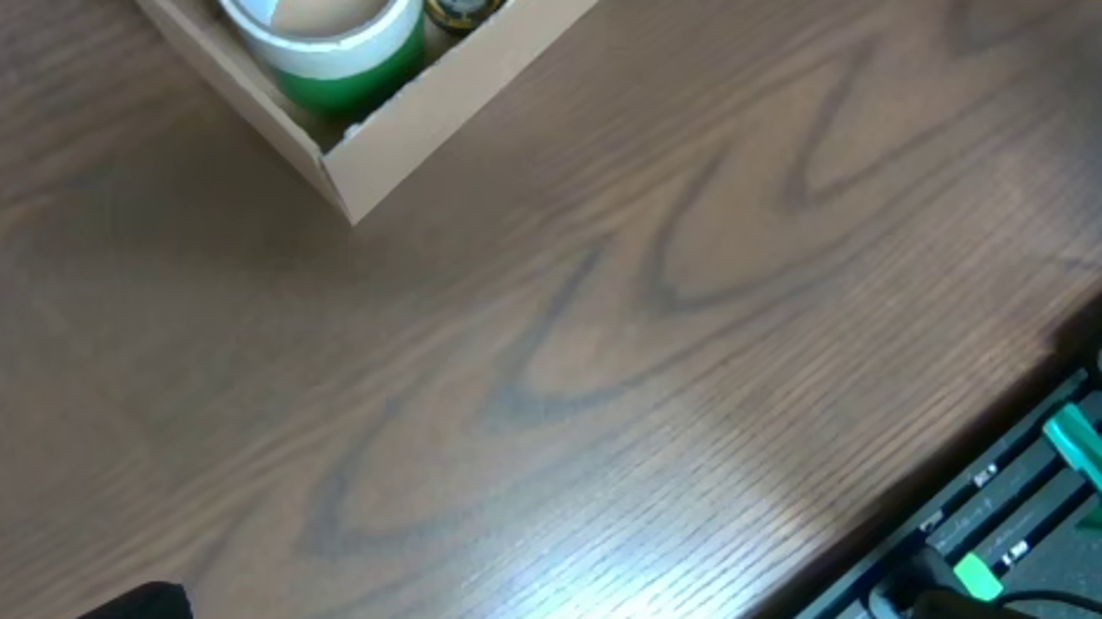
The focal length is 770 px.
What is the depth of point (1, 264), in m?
0.37
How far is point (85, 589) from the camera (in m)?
0.36
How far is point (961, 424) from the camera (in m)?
0.41
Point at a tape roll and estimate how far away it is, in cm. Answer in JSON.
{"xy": [340, 64], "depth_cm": 33.0}
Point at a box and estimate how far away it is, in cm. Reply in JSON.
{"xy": [356, 158], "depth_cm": 32.5}
